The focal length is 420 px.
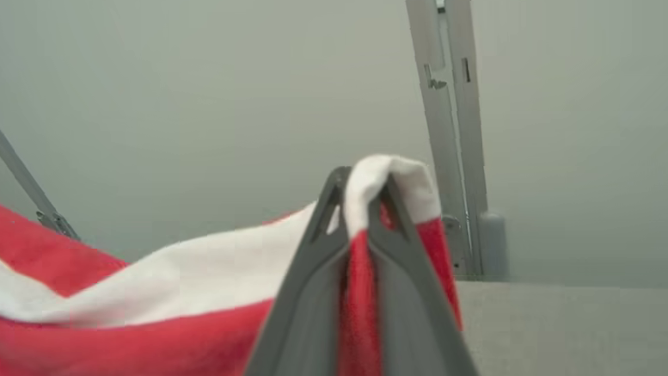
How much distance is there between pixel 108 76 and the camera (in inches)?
30.52

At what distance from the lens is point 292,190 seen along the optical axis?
791 mm

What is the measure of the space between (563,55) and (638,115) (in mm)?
125

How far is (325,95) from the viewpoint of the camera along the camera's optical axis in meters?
0.649

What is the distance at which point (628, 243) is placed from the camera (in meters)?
0.635

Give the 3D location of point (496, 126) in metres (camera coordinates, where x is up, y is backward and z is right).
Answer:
(0.088, -0.596, 0.233)

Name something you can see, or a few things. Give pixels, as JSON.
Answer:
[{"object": "garment", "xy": [52, 353]}]

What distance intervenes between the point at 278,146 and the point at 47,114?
54.8 centimetres

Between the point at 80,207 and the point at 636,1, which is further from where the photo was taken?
the point at 80,207

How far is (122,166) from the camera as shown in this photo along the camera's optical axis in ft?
3.020

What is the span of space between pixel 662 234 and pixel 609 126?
196 millimetres

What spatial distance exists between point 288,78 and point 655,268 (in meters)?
0.635

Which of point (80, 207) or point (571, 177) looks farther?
point (80, 207)

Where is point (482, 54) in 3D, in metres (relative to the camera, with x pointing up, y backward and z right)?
(0.176, -0.542, 0.197)

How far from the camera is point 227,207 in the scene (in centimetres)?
88.1

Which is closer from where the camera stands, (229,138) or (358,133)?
(358,133)

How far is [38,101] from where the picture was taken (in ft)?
2.909

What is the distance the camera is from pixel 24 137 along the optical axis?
98.1 centimetres
